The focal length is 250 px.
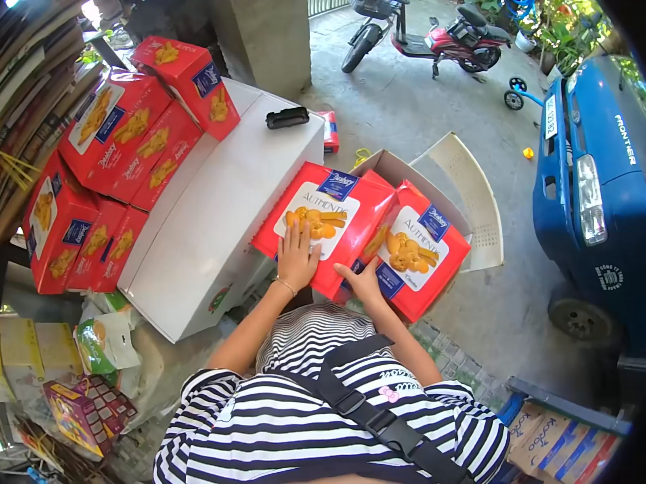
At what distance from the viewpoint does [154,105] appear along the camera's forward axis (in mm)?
378

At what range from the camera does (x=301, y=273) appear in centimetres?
49.1

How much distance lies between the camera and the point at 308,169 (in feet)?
2.13

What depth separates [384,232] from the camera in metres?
0.55

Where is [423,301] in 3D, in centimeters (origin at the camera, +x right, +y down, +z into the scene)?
(26.2, 15.2, 59.1)

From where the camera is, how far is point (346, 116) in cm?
154.2

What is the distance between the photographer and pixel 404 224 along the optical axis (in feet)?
2.00

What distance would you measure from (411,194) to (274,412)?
1.938 ft

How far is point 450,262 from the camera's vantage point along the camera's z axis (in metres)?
0.60

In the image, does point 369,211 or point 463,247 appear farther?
point 463,247

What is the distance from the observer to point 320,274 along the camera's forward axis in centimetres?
51.1

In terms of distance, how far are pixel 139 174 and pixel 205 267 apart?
0.29 metres

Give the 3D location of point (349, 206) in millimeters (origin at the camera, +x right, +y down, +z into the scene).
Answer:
(59, -78, 541)

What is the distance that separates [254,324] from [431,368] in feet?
1.10

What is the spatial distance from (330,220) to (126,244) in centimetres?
54.2

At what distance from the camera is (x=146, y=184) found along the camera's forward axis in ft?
1.65

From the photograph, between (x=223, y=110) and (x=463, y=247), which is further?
(x=463, y=247)

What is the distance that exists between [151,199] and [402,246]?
0.67m

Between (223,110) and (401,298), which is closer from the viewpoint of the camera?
(223,110)

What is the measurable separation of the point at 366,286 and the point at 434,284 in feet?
0.77

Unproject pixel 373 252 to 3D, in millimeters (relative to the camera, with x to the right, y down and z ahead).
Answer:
(111, 22, 539)
